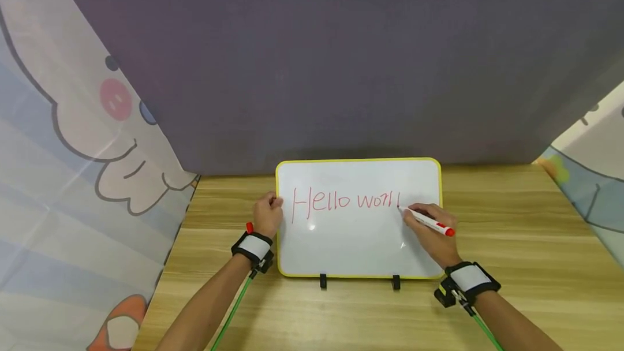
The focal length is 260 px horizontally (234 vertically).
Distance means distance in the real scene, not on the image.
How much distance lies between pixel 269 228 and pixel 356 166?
23.4cm

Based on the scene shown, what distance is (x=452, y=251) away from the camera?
0.475 meters

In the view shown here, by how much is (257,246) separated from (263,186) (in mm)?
337

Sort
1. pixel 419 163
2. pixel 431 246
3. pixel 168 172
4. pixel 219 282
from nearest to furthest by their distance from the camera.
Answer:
pixel 219 282 < pixel 431 246 < pixel 419 163 < pixel 168 172

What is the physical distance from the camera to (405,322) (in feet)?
1.800

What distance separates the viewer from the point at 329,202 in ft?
1.886

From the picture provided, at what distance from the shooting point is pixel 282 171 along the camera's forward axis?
57.6 centimetres

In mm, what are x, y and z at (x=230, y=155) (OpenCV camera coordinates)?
(-219, -57, 680)

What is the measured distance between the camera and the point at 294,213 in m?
0.580

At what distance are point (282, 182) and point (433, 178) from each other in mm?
321

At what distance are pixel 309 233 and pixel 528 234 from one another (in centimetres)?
51.2

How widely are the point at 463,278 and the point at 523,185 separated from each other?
47.8cm

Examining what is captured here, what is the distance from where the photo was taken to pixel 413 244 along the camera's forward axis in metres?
0.571

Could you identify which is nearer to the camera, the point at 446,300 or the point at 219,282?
the point at 219,282

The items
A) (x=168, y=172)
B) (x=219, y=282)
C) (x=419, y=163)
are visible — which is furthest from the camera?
(x=168, y=172)

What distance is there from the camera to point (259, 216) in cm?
51.7

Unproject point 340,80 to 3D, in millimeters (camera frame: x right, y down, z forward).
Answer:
(64, -237, 579)

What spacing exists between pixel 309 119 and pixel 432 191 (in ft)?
1.052

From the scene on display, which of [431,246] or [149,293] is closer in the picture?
[431,246]

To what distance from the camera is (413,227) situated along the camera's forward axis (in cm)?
50.7

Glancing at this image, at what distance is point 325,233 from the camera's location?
0.577 metres

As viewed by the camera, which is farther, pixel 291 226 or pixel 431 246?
pixel 291 226

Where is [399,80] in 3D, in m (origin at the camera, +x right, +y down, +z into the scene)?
(0.203, -0.243, 0.606)
